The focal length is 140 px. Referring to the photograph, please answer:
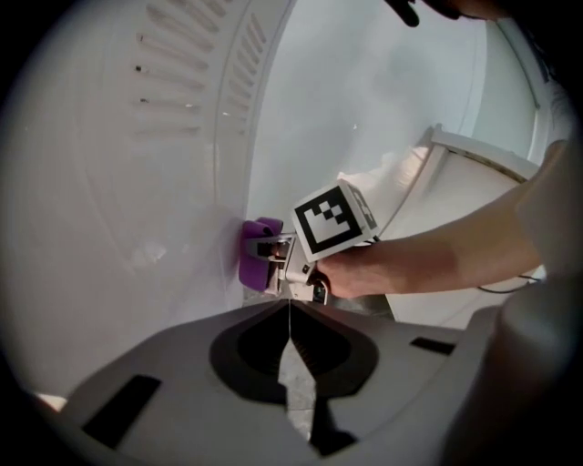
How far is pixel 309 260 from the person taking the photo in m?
0.129

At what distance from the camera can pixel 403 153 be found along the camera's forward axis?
14.05 inches

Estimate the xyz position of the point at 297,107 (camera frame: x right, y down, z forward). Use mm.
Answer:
(21, -371, 322)

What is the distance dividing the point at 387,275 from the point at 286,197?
1.414 feet

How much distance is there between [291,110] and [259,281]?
46.2 cm

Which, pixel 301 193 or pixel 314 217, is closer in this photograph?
pixel 314 217

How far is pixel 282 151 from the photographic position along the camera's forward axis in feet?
1.326

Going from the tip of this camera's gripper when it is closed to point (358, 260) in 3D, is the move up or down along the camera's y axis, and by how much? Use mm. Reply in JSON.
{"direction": "up", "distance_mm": 24}

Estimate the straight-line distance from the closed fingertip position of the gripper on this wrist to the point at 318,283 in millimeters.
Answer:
52

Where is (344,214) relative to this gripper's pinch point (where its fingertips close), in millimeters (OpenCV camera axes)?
(41, -70, 7)

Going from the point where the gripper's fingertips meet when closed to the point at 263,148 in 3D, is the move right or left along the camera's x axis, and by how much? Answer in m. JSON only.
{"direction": "left", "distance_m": 0.094}

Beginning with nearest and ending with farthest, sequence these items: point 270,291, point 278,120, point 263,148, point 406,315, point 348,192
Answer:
point 348,192 → point 270,291 → point 278,120 → point 263,148 → point 406,315

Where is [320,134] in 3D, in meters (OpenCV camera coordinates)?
(0.092, -0.304, 0.363)

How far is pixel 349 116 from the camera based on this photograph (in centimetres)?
32.3

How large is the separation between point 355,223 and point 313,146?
0.382 meters

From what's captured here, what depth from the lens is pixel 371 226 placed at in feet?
0.373

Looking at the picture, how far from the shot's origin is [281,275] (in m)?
0.204

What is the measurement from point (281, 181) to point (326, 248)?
1.305 ft

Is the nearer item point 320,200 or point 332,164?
point 320,200

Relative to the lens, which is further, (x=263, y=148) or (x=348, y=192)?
(x=263, y=148)

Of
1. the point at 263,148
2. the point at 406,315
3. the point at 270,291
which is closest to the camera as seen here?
the point at 270,291

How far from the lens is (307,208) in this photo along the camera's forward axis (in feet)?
0.439

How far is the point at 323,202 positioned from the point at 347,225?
0.101 ft

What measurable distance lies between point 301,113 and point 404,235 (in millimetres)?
584

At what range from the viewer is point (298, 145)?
389mm

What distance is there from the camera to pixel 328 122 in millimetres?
340

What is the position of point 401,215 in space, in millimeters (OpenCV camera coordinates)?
(457, -73, 474)
